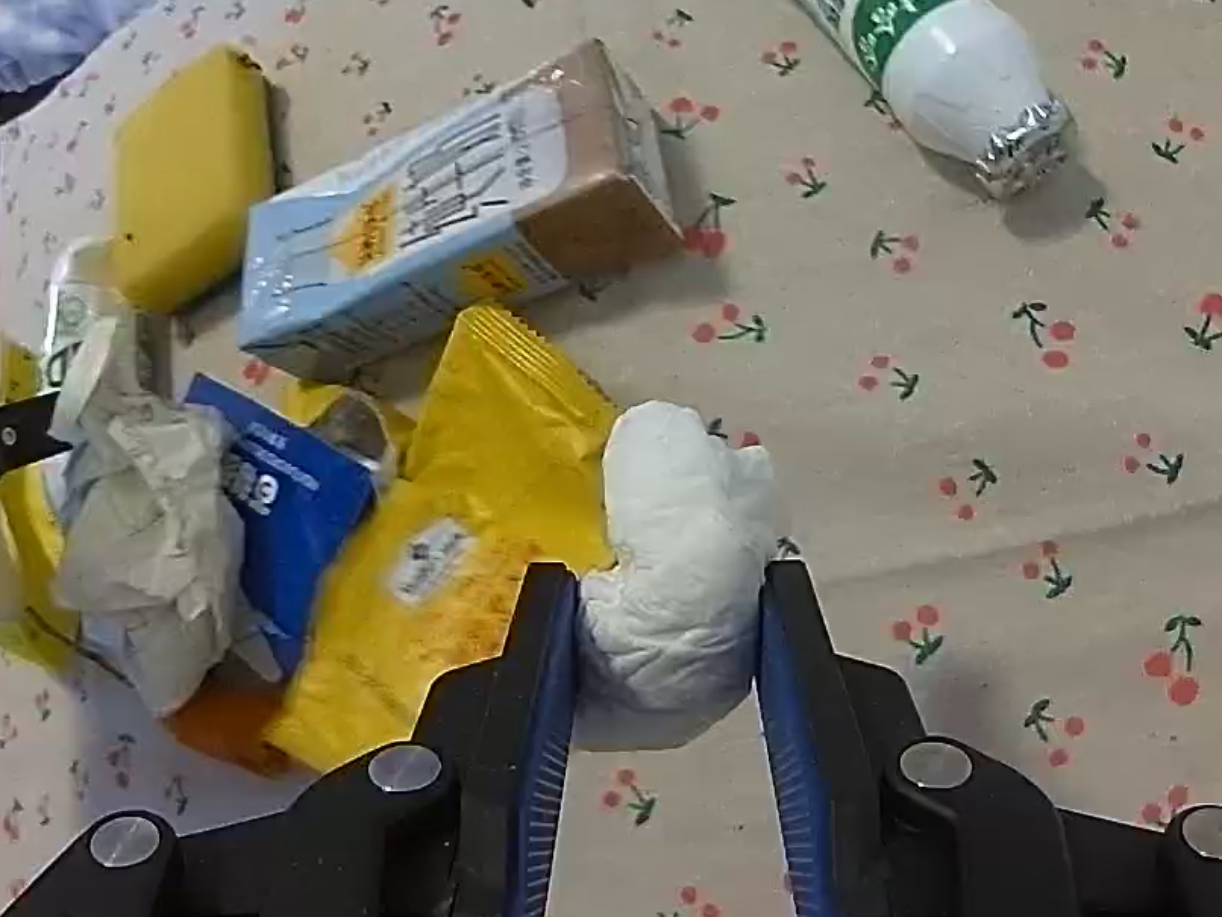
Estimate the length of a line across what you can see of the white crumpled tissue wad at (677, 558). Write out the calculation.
Real size ≈ 4.4 cm
Edges: (639, 747), (705, 423)
Size in the image = √((705 − 639)² + (747 − 423)²) = 331 px
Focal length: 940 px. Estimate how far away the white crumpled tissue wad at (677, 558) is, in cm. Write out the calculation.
Distance from the camera = focal length × real size / size in the image = 940 × 4.4 / 331 = 12.5 cm
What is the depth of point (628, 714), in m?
0.112
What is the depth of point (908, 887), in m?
0.065
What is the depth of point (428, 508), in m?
0.218
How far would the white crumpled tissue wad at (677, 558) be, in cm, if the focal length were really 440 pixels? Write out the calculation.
Distance from the camera = focal length × real size / size in the image = 440 × 4.4 / 331 = 5.8 cm
